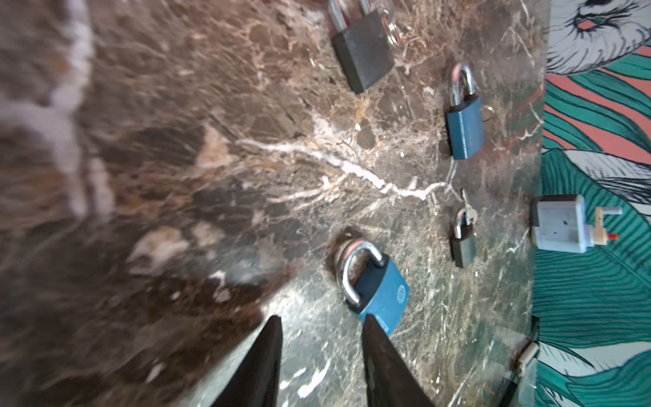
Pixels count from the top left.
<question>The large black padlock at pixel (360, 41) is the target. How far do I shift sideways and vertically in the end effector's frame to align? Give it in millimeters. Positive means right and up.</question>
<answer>(22, 101)</answer>
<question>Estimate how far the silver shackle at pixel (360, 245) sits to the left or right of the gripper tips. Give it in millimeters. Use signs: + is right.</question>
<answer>24</answer>
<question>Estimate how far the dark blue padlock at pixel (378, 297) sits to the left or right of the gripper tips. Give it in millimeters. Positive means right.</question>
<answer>35</answer>
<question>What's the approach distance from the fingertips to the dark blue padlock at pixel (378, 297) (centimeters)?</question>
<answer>3</answer>
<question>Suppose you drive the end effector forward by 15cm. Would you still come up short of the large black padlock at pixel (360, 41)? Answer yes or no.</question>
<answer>No.</answer>
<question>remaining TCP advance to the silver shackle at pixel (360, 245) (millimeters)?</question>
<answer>38</answer>
